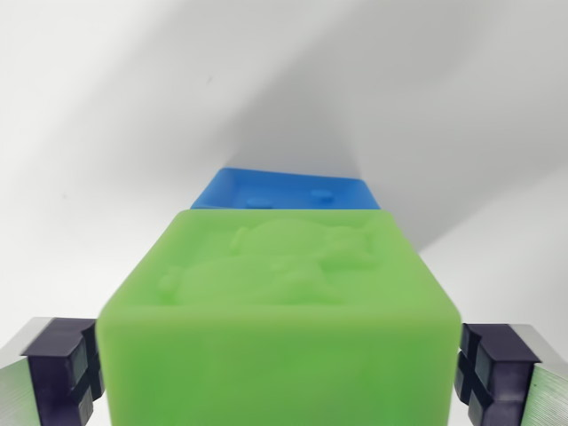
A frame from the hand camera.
Prompt: Depth of pixel <111, 209> from the viewer?
A: 17 centimetres B: 30 centimetres
Response: A

Prompt: Compute the norm of the vector from pixel <453, 120> to pixel <543, 52>.
A: 4 centimetres B: 32 centimetres C: 7 centimetres D: 15 centimetres
Response: A

Prompt: Depth of pixel <224, 43> from the viewer?
A: 15 centimetres B: 9 centimetres C: 39 centimetres D: 24 centimetres
Response: A

Prompt: Tell me if pixel <59, 266> is farther away than pixel <543, 52>.
A: No B: Yes
Response: B

Prompt: How far apart, point to point, are pixel <533, 195> and pixel <59, 266>?
A: 13 centimetres B: 6 centimetres C: 18 centimetres D: 9 centimetres
Response: C

